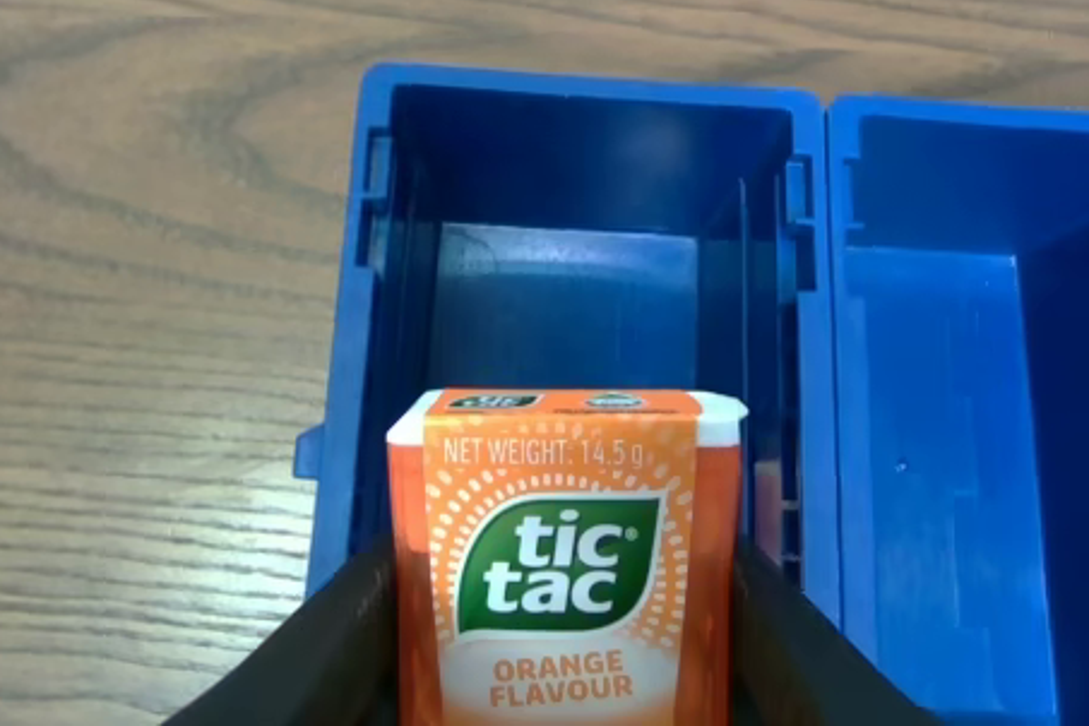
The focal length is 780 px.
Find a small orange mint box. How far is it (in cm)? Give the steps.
Location: (568, 486)
Edge pixels: (397, 557), (732, 557)
Size in pixels = 732 − 397 = 335 px
Real size ≈ 3.5 cm
Depth = focal length × real size ÷ size in pixels = 780 × 3.5 ÷ 335 = 8.1 cm
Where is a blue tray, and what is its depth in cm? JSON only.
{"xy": [974, 284], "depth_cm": 23.9}
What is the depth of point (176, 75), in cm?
24.9
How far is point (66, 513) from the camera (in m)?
0.215
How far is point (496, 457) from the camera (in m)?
0.079
